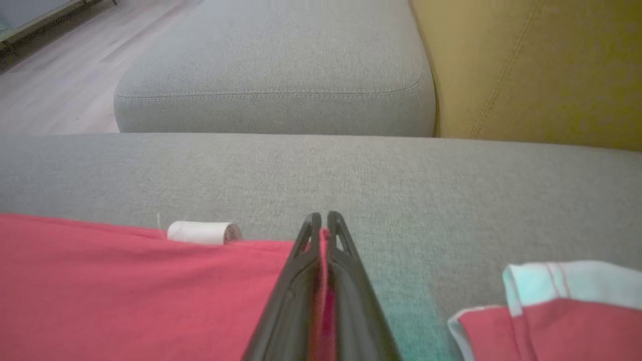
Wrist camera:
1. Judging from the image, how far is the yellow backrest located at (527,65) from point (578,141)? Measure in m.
0.126 metres.
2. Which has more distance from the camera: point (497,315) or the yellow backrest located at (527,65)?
The yellow backrest located at (527,65).
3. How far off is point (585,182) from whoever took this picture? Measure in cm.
18.8 centimetres.
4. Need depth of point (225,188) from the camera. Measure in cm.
19.6 centimetres.
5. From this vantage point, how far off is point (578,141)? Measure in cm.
28.6 centimetres.
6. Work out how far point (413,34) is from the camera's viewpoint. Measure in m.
0.429 metres.
